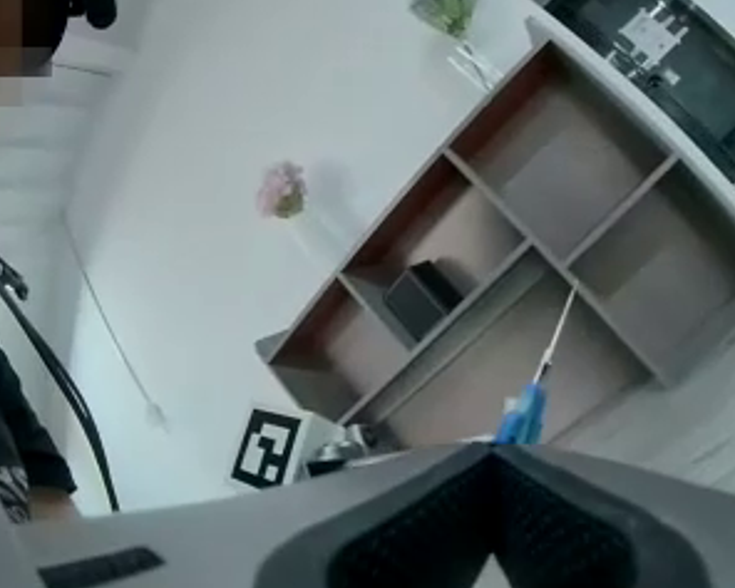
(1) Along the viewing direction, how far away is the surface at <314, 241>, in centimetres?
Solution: 78.5 centimetres
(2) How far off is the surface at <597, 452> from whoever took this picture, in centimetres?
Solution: 48.7 centimetres
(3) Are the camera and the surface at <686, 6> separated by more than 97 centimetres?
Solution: yes
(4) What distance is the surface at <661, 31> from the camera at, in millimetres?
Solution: 2132 millimetres
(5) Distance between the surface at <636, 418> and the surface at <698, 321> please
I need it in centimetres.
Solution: 21.2 centimetres
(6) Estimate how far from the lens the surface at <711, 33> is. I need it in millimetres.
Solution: 1866 millimetres
